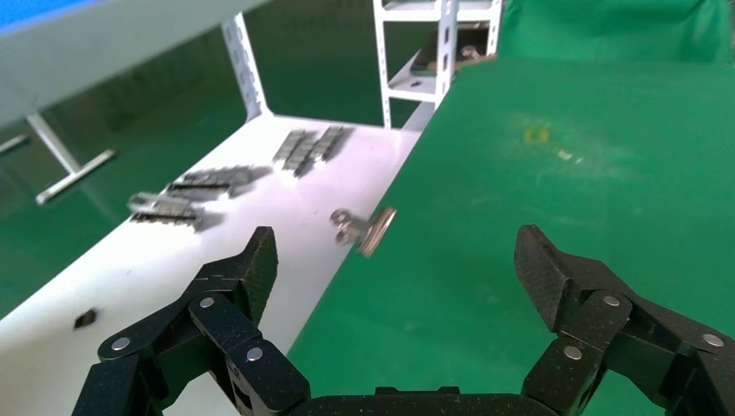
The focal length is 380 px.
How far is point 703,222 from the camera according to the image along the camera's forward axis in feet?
1.255

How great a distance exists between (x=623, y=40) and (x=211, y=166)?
1.187 meters

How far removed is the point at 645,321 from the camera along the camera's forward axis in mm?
101

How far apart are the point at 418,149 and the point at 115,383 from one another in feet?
1.559

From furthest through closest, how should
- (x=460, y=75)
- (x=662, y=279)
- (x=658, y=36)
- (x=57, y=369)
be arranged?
(x=658, y=36)
(x=460, y=75)
(x=57, y=369)
(x=662, y=279)

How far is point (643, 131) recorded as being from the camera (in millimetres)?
505

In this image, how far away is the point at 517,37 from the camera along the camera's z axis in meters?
1.160

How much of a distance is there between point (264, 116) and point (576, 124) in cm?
65.5

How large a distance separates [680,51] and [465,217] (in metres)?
1.090

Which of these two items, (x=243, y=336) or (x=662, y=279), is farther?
(x=662, y=279)

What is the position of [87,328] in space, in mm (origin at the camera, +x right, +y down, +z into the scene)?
(-400, 164, 532)

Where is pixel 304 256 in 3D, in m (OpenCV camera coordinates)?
(-0.094, 0.064, 0.557)

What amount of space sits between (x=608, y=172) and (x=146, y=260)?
2.235 ft

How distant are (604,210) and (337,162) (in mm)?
447

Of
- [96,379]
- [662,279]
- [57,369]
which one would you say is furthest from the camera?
[57,369]

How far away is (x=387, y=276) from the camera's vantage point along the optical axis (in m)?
0.374

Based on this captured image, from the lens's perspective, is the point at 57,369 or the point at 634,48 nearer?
the point at 57,369

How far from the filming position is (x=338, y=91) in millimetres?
2546

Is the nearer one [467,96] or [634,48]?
[467,96]

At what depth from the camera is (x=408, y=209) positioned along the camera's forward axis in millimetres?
438

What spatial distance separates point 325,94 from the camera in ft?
8.328

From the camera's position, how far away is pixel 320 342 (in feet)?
1.080

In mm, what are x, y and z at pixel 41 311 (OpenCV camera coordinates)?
(-499, 151, 569)
